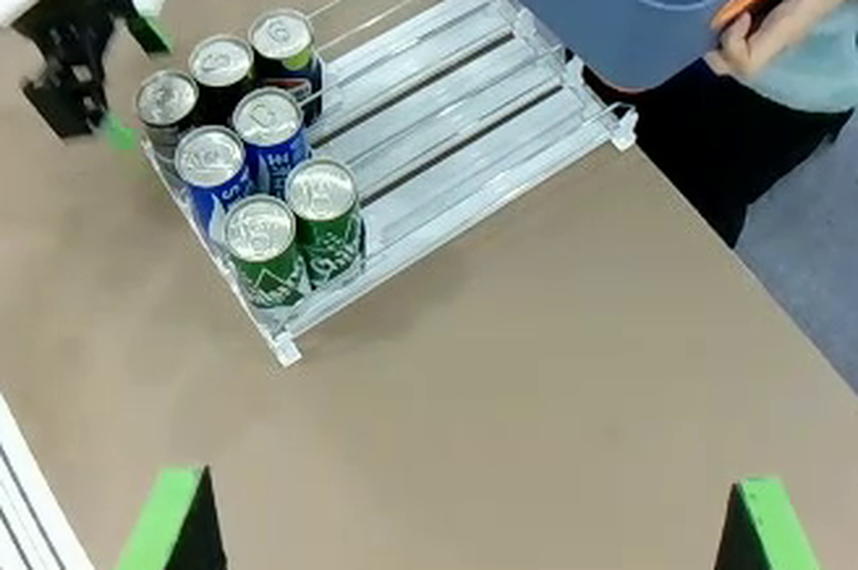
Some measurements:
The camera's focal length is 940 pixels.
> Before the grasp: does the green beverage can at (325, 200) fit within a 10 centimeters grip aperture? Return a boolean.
true
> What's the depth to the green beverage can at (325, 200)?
I'd estimate 66.3 centimeters.
